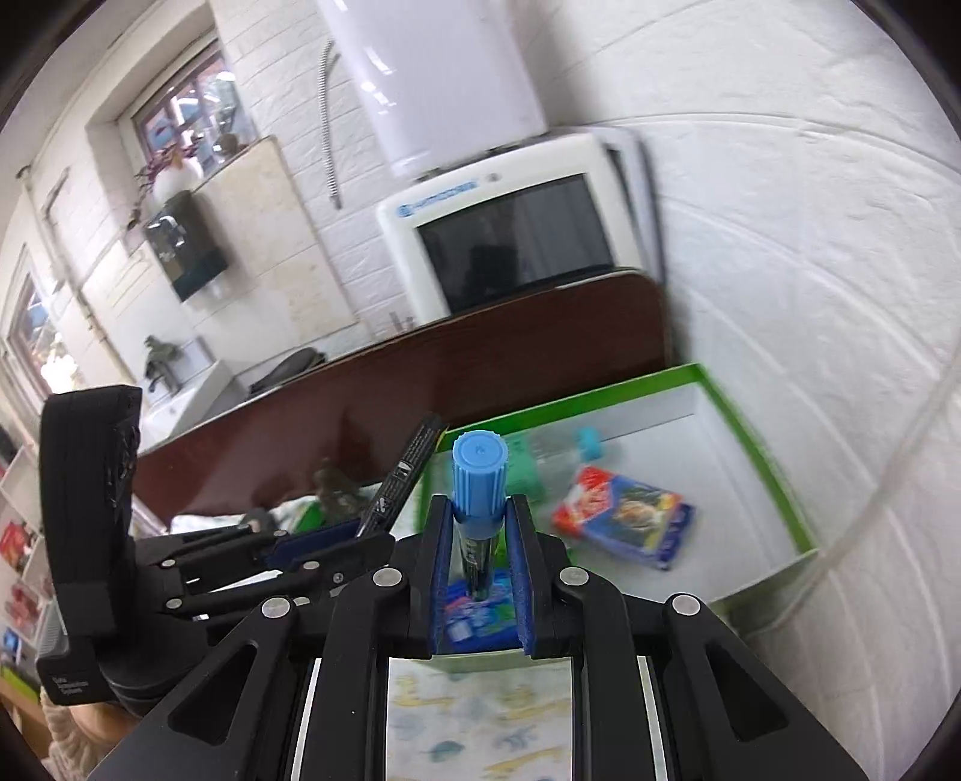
In image terms, the vertical direction the blue cap at (478, 451) must move to reach the white monitor is up.
toward the white monitor, the camera-relative depth direction for the blue cap at (478, 451): farther
